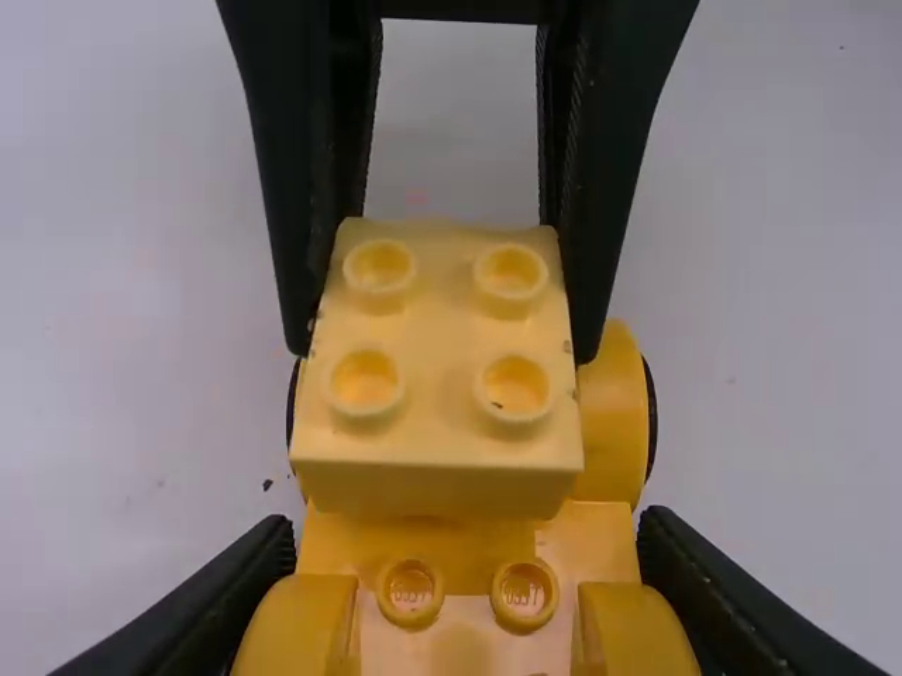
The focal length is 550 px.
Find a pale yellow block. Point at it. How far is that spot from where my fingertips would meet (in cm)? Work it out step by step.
Where the fingertips would meet: pixel (465, 542), depth: about 9.5 cm
Pale yellow block: pixel (405, 433), depth: about 6.5 cm
Ahead = object depth - fingertip depth = 6.5 - 9.5 = -3.0 cm
Right of the fingertips: about -0.7 cm
Down from the fingertips: about -2.4 cm
Straight-line distance = sqrt(ahead^2 + right^2 + down^2) = sqrt((-3.0)^2 + (-0.7)^2 + (-2.4)^2) = 3.9 cm
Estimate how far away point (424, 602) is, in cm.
7.7
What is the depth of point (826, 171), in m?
0.166
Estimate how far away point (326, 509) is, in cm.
7.6
